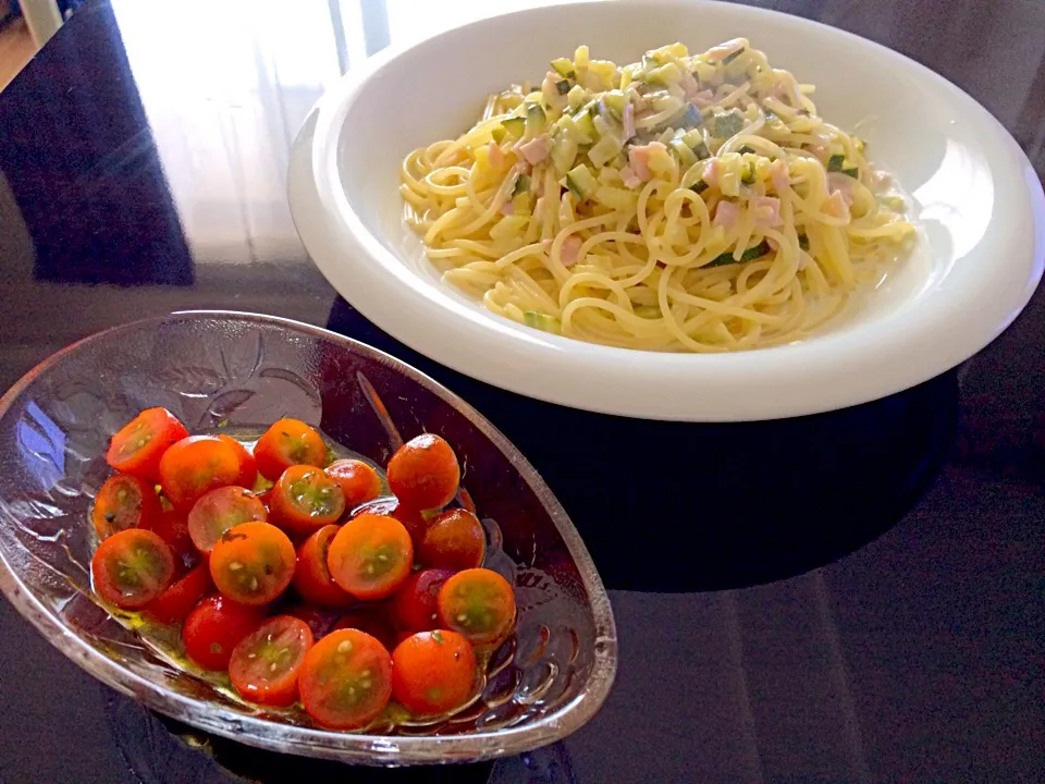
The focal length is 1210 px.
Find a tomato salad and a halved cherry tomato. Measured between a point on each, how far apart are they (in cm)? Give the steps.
Tomato salad: pixel (303, 565), depth ~ 33.3 cm
Halved cherry tomato: pixel (346, 680), depth ~ 30.8 cm
Gap in the image plane ~ 3.0 cm
Depth gap = 33.3 - 30.8 = 2.5 cm
Distance = sqrt(gap in the image plane**2 + depth gap**2) = sqrt(3.0**2 + 2.5**2) = 3.9 cm
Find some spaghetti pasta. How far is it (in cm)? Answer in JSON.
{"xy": [658, 204], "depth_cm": 50.8}
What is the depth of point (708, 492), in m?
0.41
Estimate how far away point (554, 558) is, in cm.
34.6
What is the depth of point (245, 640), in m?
0.33
